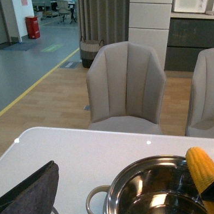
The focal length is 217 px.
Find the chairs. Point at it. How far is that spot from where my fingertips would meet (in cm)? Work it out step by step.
Where the fingertips would meet: pixel (145, 171), depth ≈ 10.2 cm
Chairs: pixel (127, 86), depth ≈ 144.0 cm
Ahead = object depth - fingertip depth = 144.0 - 10.2 = 133.8 cm
Right of the fingertips ≈ 0.0 cm
Down from the fingertips ≈ -27.7 cm
Distance = √(ahead² + right² + down²) = √(133.8² + 0.0² + (-27.7)²) = 136.6 cm
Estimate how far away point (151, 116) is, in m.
1.421
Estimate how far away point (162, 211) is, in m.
0.451
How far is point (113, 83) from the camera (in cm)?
141.4
